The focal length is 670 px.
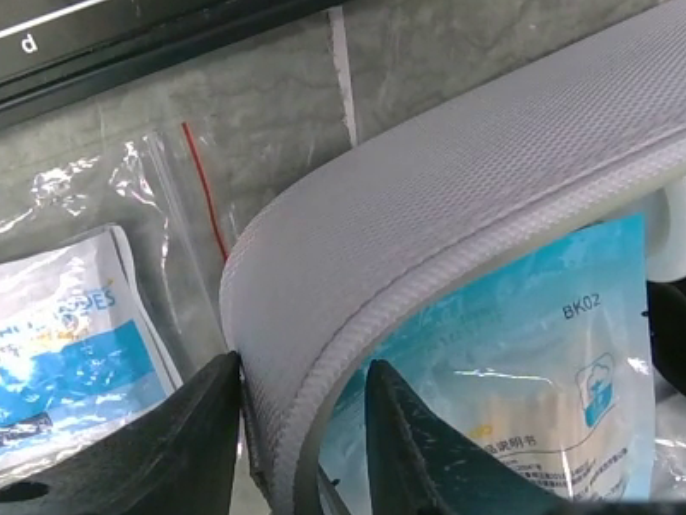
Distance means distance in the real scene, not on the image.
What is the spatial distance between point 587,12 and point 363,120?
66 mm

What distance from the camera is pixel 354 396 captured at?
150 mm

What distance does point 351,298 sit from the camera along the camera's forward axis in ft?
0.33

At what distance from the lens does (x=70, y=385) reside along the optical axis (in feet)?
0.53

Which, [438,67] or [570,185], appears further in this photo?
[438,67]

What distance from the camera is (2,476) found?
16.6 cm

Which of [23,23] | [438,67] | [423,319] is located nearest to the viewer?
[23,23]

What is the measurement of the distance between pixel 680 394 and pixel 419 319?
3.63 inches

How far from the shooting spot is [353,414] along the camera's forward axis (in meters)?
0.15

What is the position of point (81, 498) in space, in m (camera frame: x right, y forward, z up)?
(-0.028, 0.071, -0.026)

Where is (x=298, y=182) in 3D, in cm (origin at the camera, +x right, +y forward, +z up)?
(-1.1, 16.9, 1.9)

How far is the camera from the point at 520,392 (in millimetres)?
162

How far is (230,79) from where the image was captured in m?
0.16

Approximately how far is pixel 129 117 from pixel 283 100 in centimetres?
3.6

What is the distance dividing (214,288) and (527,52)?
4.00 inches

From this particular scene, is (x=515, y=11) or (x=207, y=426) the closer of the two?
(x=207, y=426)

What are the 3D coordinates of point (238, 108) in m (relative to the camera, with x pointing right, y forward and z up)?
(-0.025, 0.161, 0.035)

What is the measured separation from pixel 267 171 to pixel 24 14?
63mm

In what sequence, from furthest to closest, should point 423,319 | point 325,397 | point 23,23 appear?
point 423,319
point 23,23
point 325,397

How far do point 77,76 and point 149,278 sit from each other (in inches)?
2.09

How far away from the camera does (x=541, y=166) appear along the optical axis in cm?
10.7

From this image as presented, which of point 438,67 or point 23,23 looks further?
point 438,67

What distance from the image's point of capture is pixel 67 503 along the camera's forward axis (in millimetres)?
68
